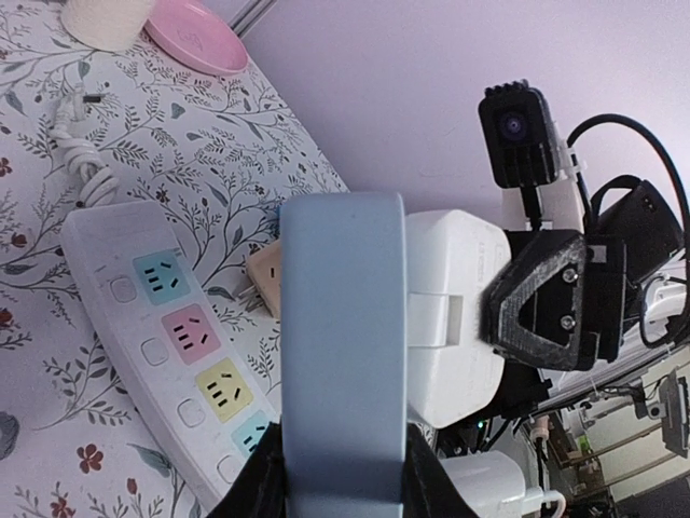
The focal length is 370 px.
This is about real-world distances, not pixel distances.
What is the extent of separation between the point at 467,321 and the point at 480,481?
0.162 feet

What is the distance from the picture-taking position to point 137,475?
0.166 meters

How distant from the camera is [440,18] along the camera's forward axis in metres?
0.519

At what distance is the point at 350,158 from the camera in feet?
2.147

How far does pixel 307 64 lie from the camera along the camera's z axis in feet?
2.044

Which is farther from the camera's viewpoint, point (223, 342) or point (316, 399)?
point (223, 342)

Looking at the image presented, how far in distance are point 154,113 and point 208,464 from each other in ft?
1.076

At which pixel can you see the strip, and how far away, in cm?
(163, 335), 20.2 cm

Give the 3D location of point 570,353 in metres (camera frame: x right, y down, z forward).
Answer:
(0.101, 0.044, 0.136)

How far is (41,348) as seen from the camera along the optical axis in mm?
158

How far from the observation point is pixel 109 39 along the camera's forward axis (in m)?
0.291

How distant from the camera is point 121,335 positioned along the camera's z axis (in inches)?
7.08

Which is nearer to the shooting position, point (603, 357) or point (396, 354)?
point (396, 354)

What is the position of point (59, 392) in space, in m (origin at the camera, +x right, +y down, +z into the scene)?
(-0.160, 0.078, 0.155)

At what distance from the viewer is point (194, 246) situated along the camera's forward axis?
297 mm

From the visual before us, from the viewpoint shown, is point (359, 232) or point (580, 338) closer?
point (359, 232)

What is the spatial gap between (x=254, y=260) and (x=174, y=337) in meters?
0.095
